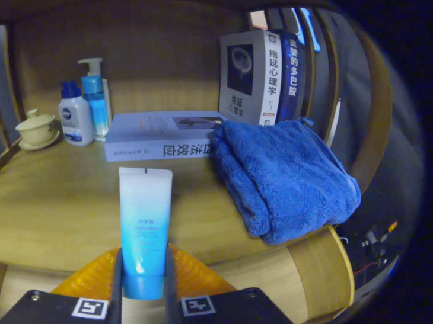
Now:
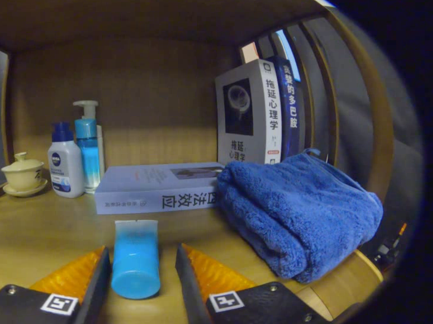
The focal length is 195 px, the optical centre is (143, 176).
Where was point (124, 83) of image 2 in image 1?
[128, 38]
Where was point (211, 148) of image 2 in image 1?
[213, 98]
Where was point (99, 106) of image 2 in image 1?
[103, 62]
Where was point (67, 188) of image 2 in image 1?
[79, 138]
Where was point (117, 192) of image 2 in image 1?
[124, 142]
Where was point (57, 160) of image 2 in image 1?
[67, 114]
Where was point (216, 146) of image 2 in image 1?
[217, 96]
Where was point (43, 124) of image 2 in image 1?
[49, 80]
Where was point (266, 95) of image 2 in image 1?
[268, 63]
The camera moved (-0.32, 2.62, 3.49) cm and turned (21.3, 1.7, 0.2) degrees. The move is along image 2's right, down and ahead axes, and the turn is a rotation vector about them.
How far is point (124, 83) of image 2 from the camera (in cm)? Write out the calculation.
In image 1: (128, 38)
Lens distortion: too large to triangulate
Depth by eye ≈ 34.9 cm
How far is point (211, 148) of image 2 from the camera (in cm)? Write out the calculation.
In image 1: (213, 98)
Lens distortion: too large to triangulate
Depth by eye ≈ 40.6 cm
